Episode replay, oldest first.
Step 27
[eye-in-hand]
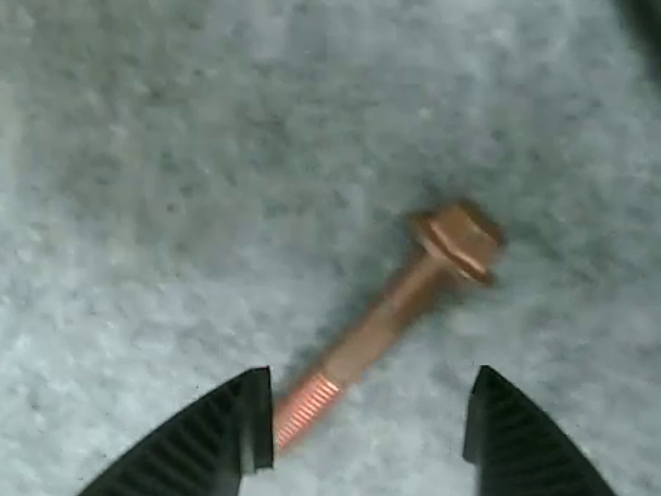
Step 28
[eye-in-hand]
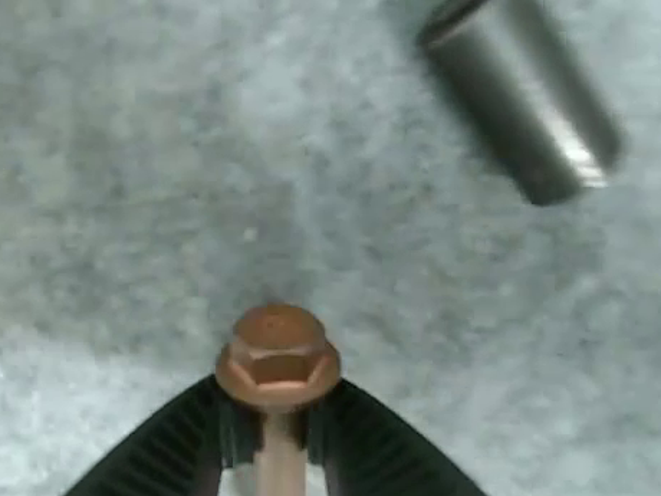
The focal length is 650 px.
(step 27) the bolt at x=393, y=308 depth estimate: 0.142 m
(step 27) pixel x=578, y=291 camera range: 0.137 m
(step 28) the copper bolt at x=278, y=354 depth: 0.104 m
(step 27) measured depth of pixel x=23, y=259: 0.158 m
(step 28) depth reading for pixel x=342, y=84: 0.109 m
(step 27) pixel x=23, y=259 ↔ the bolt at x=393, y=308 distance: 0.091 m
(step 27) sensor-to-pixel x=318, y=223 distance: 0.143 m
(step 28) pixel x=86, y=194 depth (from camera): 0.113 m
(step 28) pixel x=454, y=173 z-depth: 0.118 m
